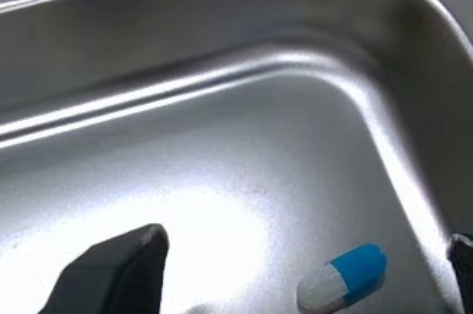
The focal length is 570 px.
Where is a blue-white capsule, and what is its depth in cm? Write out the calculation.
Position in the image: (342, 278)
Endpoints: (297, 304), (386, 259)
Apparent size = √((386 − 297)² + (304 − 259)²) = 100 px
Real size ≈ 2.1 cm
Depth = focal length × real size / apparent size = 570 × 2.1 / 100 = 12.0 cm
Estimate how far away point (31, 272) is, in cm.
12.2
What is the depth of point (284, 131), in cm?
13.5
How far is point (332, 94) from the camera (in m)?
0.139
